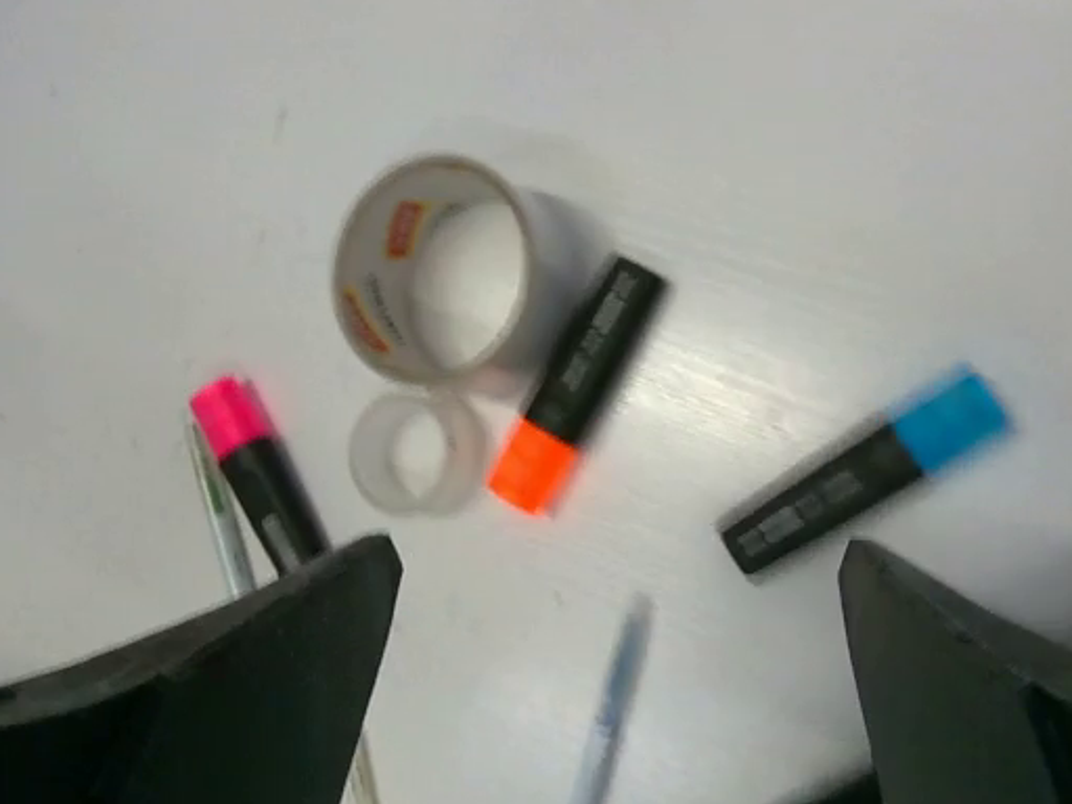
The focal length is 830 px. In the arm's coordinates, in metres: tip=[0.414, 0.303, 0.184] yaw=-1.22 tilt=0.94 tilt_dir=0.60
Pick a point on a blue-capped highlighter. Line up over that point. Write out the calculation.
Blue-capped highlighter: at (861, 472)
Where the gripper would land: (769, 515)
Offset right in the image ≈ 0.032 m
Offset up in the image ≈ 0.015 m
Image right, in the arm's axes = (cos(yaw), sin(yaw)) = (cos(-1.22), sin(-1.22)) = (0.344, -0.939)
Image up, in the arm's axes = (-sin(yaw), cos(yaw)) = (0.939, 0.344)
Move = offset right · image right + offset up · image up = 0.032 · (0.344, -0.939) + 0.015 · (0.939, 0.344) = (0.025, -0.025) m
Goal = tip + move = (0.414, 0.303) + (0.025, -0.025) = (0.439, 0.278) m
Length of the move = √(0.025² + (-0.025)²) = 0.035 m
Lined up before the move (within 0.02 m)? 0.035 ≥ 0.02, so no
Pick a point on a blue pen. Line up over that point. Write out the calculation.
Blue pen: at (601, 761)
Where the gripper would land: (769, 515)
Offset right in the image ≈ -0.070 m
Offset up in the image ≈ -0.100 m
Image right, in the arm's axes = (cos(yaw), sin(yaw)) = (cos(-1.22), sin(-1.22)) = (0.344, -0.939)
Image up, in the arm's axes = (-sin(yaw), cos(yaw)) = (0.939, 0.344)
Move = offset right · image right + offset up · image up = -0.070 · (0.344, -0.939) + (-0.100) · (0.939, 0.344) = (-0.118, 0.031) m
Goal = tip + move = (0.414, 0.303) + (-0.118, 0.031) = (0.296, 0.334) m
Length of the move = √((-0.118)² + 0.031²) = 0.122 m
Lined up before the move (within 0.02 m)? 0.122 ≥ 0.02, so no
